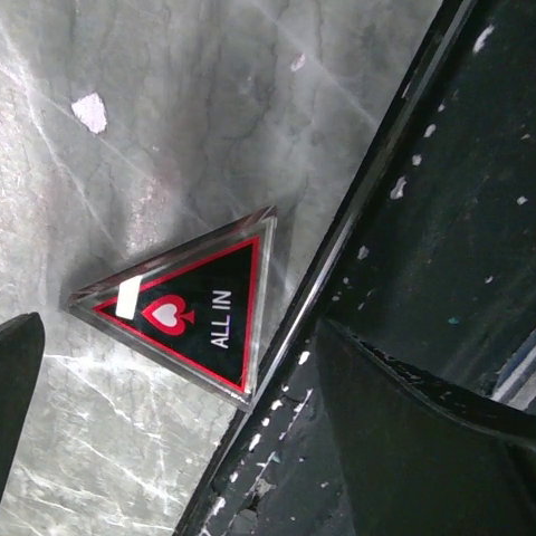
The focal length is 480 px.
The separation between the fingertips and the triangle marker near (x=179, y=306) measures 0.7 cm.
